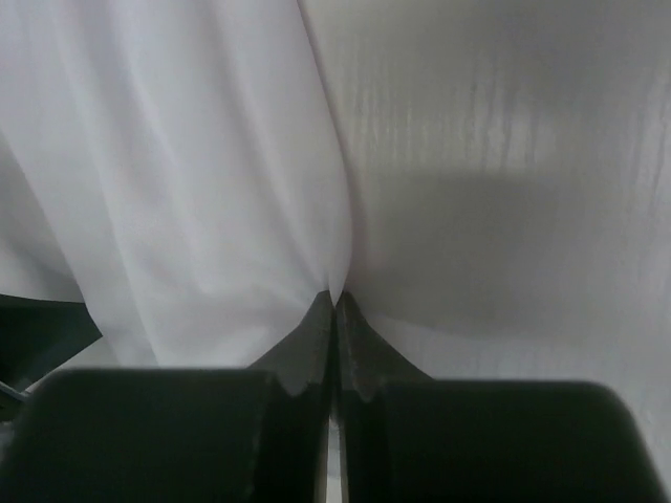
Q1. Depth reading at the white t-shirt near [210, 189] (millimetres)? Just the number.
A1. 158

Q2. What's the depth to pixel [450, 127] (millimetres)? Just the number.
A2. 118

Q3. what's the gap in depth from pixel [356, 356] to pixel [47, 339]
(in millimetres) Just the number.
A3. 141

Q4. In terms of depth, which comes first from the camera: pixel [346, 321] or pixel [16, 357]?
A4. pixel [346, 321]

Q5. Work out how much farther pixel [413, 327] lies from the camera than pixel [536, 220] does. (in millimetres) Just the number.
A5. 25

